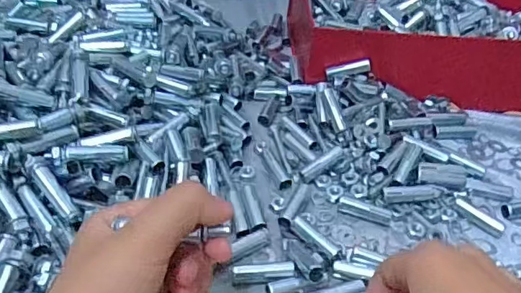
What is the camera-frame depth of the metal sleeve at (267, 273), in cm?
32.8
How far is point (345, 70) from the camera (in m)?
0.46
